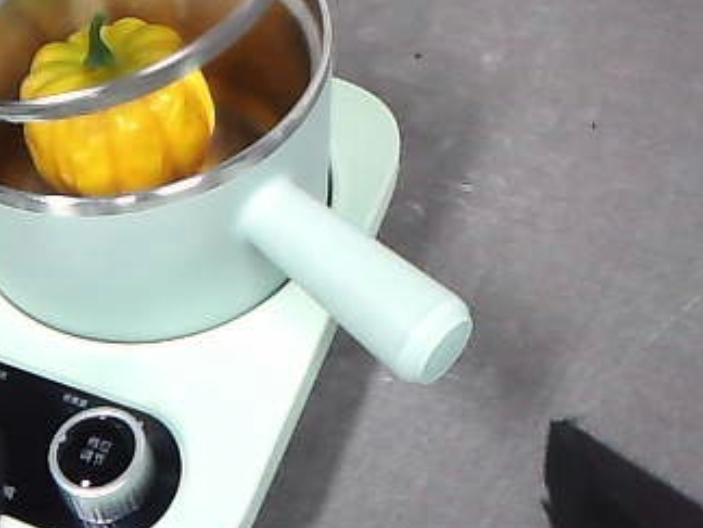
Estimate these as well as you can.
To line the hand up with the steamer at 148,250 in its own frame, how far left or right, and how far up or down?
4.2 centimetres to the left, 5.6 centimetres down
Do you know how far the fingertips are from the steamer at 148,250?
21.2 centimetres
